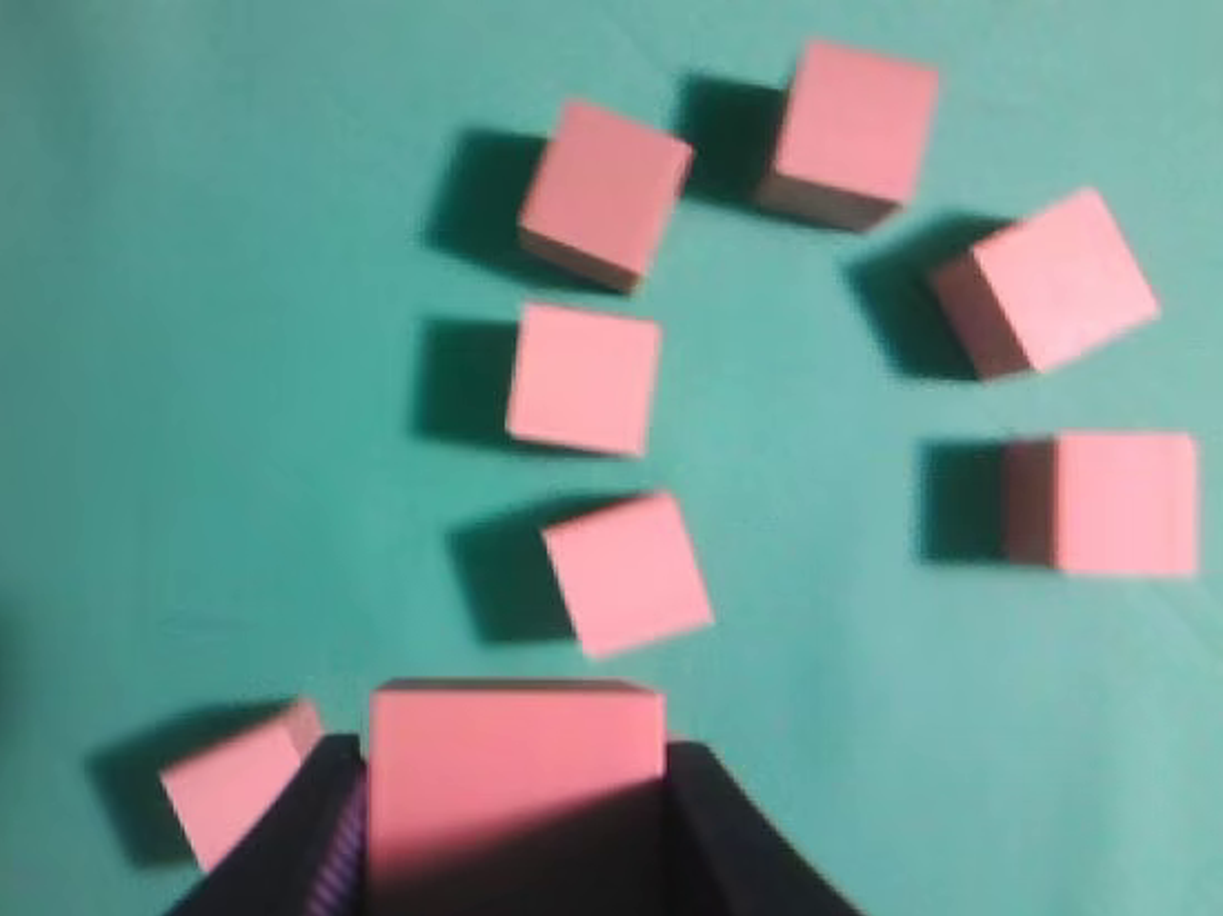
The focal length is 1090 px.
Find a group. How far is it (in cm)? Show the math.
Location: (583, 379)
Endpoints: (514, 370), (652, 391)
Size in the image = √((652 − 514)² + (391 − 370)²) = 140 px
Real size ≈ 3.1 cm
Distance from the camera = focal length × real size ÷ size in the image = 1090 × 3.1 ÷ 140 = 24.1 cm
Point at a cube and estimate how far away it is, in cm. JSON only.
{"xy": [512, 841], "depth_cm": 10.9}
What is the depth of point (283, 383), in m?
0.275
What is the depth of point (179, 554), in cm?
27.6
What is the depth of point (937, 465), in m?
0.273
